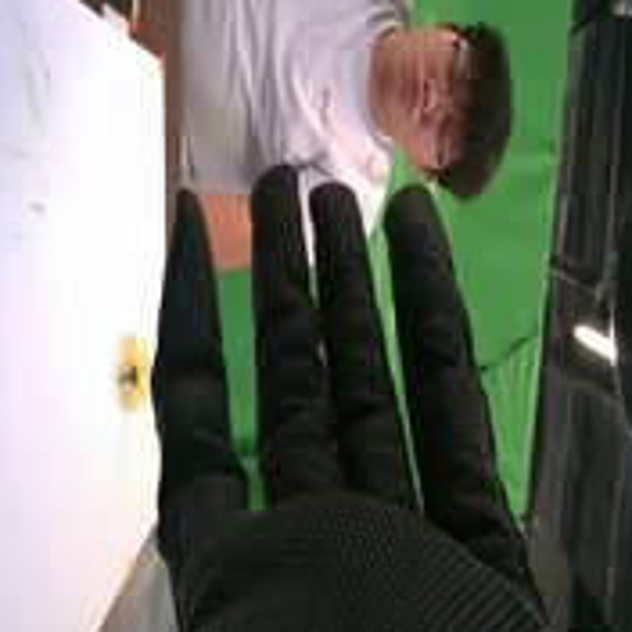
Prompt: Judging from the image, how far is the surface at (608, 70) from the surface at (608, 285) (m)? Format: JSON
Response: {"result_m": 0.85}

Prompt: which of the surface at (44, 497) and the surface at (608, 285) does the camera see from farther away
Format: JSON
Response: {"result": "surface at (608, 285)"}

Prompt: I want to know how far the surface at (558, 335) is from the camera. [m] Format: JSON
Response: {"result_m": 2.83}

